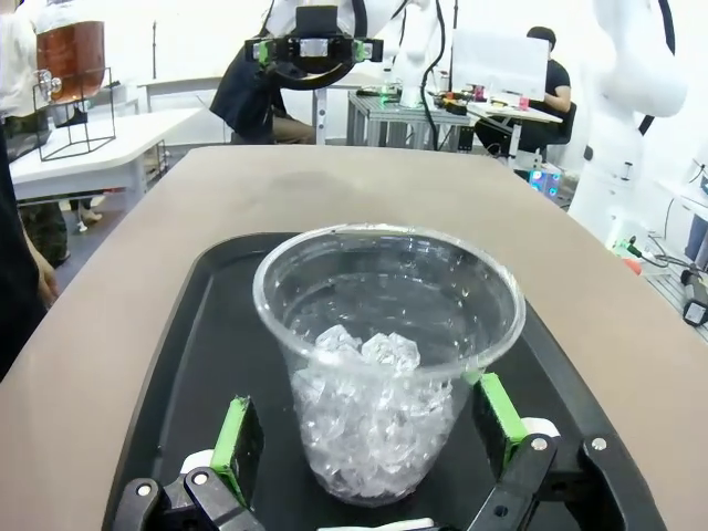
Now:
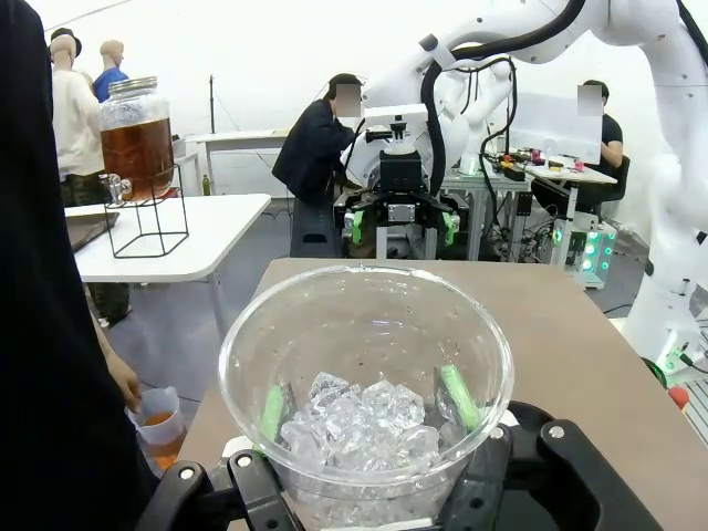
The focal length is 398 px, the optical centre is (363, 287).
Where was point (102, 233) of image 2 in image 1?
[33, 149]
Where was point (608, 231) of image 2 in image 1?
[553, 171]
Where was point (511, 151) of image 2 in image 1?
[454, 90]
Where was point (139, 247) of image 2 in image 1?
[67, 151]
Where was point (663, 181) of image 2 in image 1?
[598, 67]
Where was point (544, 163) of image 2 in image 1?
[487, 100]
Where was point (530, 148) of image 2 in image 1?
[473, 85]
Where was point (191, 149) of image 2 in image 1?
[132, 95]
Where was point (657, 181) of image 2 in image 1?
[593, 68]
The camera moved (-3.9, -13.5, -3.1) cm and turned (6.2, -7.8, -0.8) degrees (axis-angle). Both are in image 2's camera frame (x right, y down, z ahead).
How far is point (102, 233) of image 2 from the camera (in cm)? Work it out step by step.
Same point in image 1: (33, 149)
Lens distortion: too large to triangulate
Estimated depth ≈ 88.5 cm
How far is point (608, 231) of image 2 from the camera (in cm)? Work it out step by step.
Same point in image 1: (553, 171)
Lens distortion: too large to triangulate
Estimated depth ≈ 241.0 cm
